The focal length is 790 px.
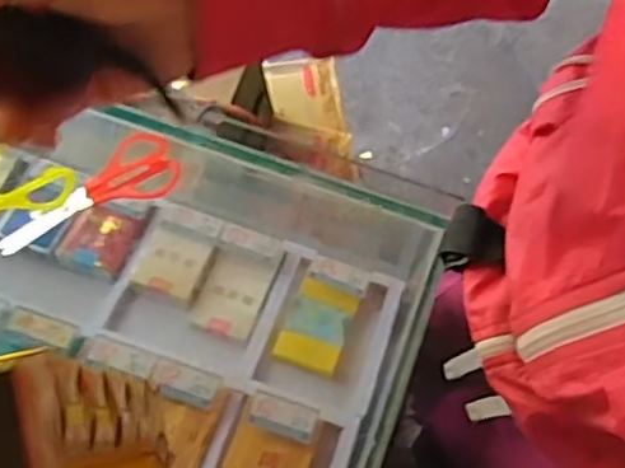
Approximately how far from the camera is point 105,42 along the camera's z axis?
0.304 metres

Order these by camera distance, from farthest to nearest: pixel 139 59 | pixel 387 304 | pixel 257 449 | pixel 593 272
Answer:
pixel 387 304
pixel 257 449
pixel 139 59
pixel 593 272

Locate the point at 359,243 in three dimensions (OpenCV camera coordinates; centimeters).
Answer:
(4.3, 0.9, 72.1)

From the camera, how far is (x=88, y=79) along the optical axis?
309mm

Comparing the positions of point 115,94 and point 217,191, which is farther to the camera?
point 217,191

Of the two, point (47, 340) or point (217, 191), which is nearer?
point (47, 340)

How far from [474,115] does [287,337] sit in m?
0.854

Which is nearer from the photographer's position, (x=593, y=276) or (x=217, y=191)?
(x=593, y=276)

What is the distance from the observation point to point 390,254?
2.395 feet

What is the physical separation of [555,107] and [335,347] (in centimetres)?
34.9

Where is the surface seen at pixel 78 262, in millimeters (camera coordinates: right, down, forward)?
(-206, 25, 701)

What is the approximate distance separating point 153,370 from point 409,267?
0.808 ft

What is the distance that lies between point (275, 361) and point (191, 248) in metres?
0.128

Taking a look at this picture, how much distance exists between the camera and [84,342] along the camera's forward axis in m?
0.662

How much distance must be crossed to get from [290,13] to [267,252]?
16.52 inches

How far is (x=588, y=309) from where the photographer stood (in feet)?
0.950

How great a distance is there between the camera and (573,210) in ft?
0.945

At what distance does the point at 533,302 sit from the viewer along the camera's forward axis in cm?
31.6

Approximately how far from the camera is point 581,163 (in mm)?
283

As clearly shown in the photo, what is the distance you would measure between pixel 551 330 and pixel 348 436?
14.91 inches

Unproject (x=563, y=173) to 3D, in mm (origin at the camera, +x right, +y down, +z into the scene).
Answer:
(95, -23, 295)

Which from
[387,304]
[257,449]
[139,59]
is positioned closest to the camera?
[139,59]

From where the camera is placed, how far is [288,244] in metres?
0.725
